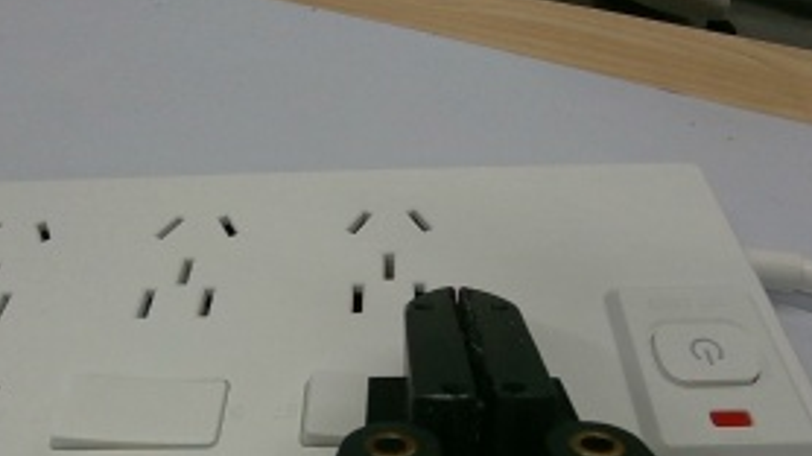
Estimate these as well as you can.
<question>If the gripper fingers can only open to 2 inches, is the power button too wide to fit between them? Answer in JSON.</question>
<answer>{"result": false}</answer>
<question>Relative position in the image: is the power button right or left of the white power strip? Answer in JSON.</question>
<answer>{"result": "right"}</answer>
